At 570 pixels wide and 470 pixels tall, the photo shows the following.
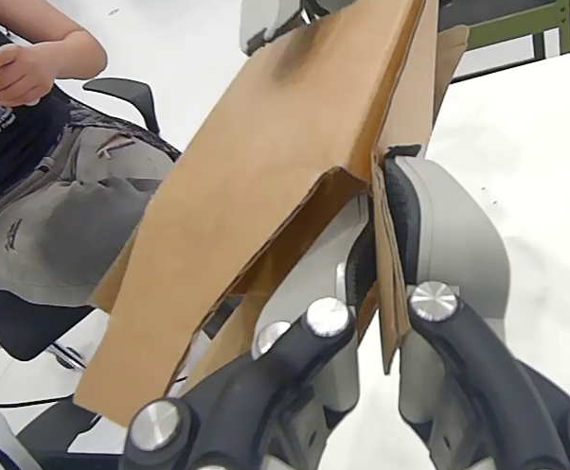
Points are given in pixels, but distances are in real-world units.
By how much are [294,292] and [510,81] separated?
0.51 meters

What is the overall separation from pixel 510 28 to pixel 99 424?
1.04 m

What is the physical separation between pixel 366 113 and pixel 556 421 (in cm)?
8.2

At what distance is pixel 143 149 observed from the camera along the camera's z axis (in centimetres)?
88.3

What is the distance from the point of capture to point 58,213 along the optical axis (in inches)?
29.74

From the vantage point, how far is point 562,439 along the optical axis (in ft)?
0.20

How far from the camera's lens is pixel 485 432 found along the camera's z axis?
0.06 m

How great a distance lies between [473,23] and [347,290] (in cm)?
103.3

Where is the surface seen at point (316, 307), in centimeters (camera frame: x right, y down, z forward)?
(0.5, 1.3, 8.3)

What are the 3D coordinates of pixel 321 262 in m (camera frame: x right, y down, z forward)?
(0.007, 0.006, 0.093)

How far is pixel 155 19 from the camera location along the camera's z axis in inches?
143.49

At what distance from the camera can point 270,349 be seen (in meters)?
0.08

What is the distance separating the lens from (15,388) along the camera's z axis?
5.113 ft

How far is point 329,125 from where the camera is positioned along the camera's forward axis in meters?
0.12

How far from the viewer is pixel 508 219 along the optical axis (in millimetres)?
375

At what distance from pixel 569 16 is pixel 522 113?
22.39 inches

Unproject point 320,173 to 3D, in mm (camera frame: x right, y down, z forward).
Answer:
(8, -15, 112)
